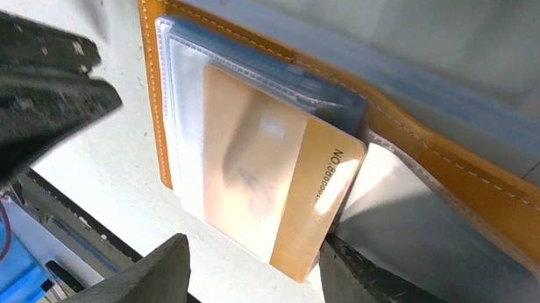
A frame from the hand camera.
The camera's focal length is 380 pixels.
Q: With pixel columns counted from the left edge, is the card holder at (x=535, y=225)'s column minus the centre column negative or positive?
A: positive
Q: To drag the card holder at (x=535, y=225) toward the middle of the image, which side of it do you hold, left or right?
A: left
